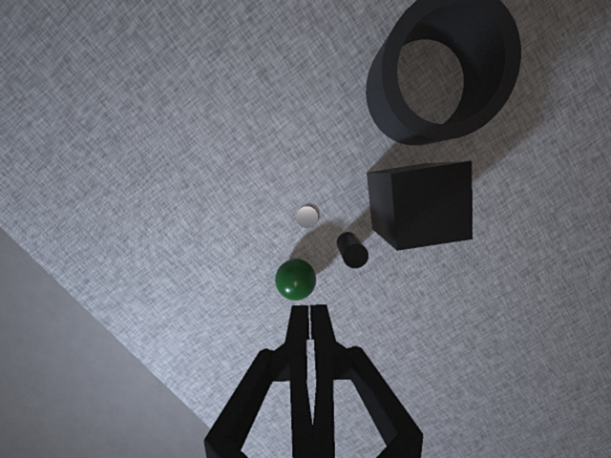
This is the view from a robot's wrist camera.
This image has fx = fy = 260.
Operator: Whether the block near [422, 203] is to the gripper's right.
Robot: yes
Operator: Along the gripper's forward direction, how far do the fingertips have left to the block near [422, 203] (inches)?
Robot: Roughly 1.0in.
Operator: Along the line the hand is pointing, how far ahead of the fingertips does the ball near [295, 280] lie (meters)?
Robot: Close to 0.056m.
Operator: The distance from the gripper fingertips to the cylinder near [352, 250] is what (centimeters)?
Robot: 6.9cm, roughly.
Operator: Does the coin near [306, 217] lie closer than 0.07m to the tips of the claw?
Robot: no
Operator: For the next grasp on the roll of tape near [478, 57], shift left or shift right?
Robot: I'd say right.
